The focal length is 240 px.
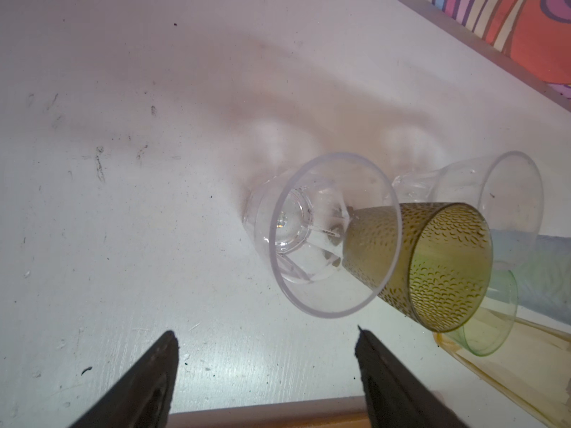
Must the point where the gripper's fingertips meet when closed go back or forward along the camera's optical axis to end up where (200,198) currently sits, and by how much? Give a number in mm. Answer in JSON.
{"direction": "forward", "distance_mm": 90}

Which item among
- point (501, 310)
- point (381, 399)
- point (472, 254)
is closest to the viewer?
point (381, 399)

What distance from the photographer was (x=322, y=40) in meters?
0.215

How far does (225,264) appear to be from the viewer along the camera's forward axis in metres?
0.197

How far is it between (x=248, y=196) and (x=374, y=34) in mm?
193

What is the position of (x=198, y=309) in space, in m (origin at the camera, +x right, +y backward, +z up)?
(-0.071, -0.191, -0.072)

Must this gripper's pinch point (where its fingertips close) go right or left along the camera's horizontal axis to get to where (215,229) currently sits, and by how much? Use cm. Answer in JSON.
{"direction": "left", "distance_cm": 4.9}

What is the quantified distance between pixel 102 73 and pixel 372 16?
240mm

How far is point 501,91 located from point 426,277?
276mm

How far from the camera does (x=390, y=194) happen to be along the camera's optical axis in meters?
0.149

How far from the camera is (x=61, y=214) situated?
0.148 m

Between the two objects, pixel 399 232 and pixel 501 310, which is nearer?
pixel 399 232

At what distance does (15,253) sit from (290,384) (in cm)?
23.8

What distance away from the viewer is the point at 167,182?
173mm

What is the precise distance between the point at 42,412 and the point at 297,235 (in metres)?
0.219

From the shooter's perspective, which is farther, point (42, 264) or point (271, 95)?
point (271, 95)

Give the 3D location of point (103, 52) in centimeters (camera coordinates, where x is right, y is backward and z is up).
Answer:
(-12.2, -15.0, 10.1)

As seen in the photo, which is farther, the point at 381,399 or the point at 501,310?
the point at 501,310

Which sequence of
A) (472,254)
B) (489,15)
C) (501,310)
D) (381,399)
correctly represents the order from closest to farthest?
1. (381,399)
2. (472,254)
3. (501,310)
4. (489,15)

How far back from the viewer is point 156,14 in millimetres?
161

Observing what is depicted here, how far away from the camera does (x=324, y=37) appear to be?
0.708 feet

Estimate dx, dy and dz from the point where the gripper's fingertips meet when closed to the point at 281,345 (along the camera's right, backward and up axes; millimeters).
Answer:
(4, -132, -65)

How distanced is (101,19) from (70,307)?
183 mm

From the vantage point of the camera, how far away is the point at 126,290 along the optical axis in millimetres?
168

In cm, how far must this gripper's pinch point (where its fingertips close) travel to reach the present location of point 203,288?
11.4

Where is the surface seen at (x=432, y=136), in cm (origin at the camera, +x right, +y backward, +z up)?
(16.3, -28.2, 8.1)

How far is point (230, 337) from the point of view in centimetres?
20.5
